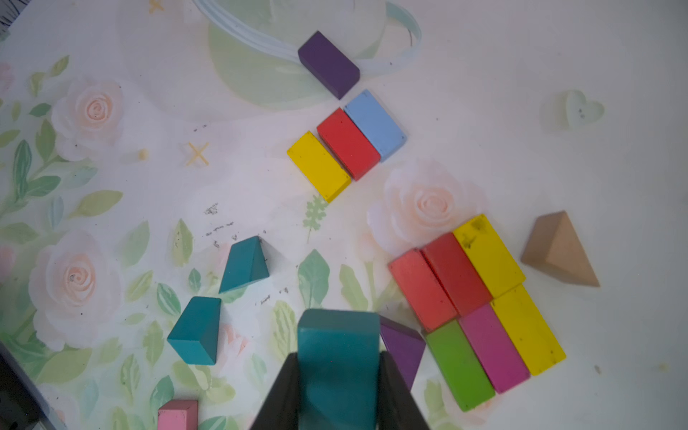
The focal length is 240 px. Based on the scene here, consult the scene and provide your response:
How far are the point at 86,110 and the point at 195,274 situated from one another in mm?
218

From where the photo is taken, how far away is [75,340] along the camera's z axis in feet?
0.794

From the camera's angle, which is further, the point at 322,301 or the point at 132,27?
the point at 132,27

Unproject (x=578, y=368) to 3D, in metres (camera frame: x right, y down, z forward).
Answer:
(0.196, 0.109, 0.196)

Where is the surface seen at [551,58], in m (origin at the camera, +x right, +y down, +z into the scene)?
(0.197, -0.143, 0.222)

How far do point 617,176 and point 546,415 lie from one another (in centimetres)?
19.6

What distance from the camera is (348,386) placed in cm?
8.4

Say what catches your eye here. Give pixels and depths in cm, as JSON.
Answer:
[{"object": "purple triangle", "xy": [403, 345], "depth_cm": 18.4}, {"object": "teal block", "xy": [337, 358], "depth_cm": 8.3}]

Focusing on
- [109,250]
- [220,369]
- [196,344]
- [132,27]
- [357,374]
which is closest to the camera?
[357,374]

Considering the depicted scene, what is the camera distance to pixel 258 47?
254 mm

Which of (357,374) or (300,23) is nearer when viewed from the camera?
(357,374)

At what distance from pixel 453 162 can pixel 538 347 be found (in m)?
0.154

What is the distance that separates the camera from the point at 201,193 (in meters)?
0.243

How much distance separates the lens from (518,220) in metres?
0.210

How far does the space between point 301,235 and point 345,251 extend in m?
0.044

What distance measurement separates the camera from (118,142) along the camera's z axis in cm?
25.9

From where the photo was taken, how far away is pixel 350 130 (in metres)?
0.220

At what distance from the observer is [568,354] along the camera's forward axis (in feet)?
0.647
